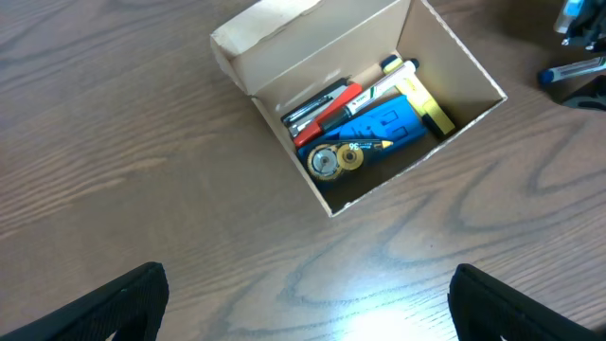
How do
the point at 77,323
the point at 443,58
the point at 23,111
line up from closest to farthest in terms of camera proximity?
the point at 77,323
the point at 443,58
the point at 23,111

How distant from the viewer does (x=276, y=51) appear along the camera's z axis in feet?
1.11

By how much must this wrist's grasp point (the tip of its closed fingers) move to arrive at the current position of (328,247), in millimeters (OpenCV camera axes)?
(27, 56, 264)

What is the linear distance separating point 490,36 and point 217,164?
379mm

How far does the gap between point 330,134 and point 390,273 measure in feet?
0.56

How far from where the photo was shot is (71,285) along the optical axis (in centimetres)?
38.0

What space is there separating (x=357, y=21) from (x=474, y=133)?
193 mm

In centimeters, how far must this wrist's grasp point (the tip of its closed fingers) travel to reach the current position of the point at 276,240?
27.7

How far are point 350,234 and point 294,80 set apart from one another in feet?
0.60

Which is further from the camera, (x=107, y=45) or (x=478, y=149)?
(x=107, y=45)

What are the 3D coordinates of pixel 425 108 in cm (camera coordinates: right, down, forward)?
(14.0, -7.3, 35.8)

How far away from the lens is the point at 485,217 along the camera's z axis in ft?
1.15

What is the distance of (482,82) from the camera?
27.6 centimetres

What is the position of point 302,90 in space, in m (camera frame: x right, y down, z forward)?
(-0.003, -0.090, 0.343)

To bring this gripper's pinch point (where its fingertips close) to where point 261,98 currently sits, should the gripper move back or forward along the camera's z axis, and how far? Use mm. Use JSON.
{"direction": "forward", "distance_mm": 215}

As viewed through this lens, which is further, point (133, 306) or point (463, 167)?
point (463, 167)

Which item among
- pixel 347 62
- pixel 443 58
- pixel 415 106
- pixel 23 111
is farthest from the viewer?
pixel 23 111

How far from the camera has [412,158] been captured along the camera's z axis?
1.197 feet

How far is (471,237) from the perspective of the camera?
1.139 ft

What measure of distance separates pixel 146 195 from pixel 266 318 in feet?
0.70

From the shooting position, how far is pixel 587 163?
0.35m

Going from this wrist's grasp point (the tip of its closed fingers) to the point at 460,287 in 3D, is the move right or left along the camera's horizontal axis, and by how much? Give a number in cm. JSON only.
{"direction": "right", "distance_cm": 4.6}

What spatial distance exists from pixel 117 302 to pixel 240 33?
372mm

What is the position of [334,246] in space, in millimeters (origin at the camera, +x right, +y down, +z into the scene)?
(34, 88, 359)

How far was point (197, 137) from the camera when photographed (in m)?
0.40

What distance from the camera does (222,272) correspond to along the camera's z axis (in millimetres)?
366

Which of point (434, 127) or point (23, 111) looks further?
point (23, 111)
